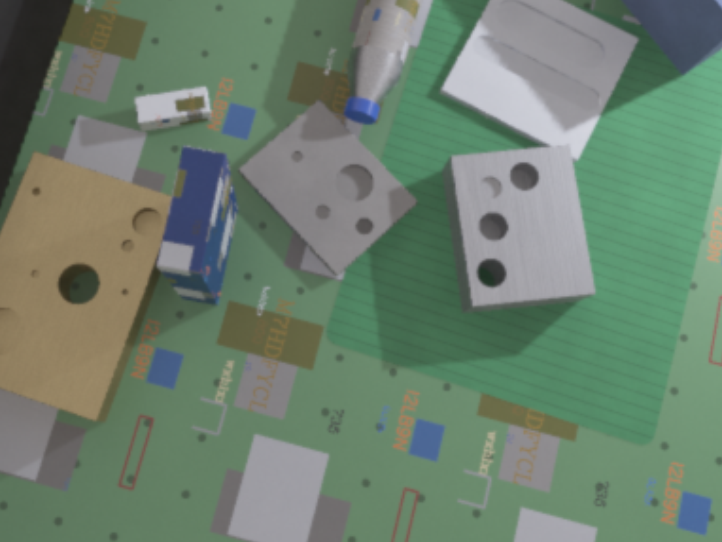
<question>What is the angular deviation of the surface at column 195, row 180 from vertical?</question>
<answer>90°</answer>
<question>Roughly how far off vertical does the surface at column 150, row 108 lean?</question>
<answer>90°</answer>
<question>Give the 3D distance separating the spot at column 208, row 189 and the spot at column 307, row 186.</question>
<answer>0.178 metres</answer>
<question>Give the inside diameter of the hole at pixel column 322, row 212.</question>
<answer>0.014 metres</answer>
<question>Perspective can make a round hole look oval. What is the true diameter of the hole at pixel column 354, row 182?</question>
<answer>0.035 metres</answer>
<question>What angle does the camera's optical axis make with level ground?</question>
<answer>79°</answer>
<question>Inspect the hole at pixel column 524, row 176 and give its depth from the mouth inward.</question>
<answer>0.023 metres</answer>
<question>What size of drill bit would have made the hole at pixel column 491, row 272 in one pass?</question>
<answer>0.025 metres</answer>
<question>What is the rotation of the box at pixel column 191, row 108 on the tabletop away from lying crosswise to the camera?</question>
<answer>11°</answer>
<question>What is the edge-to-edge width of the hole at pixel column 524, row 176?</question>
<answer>0.026 metres</answer>
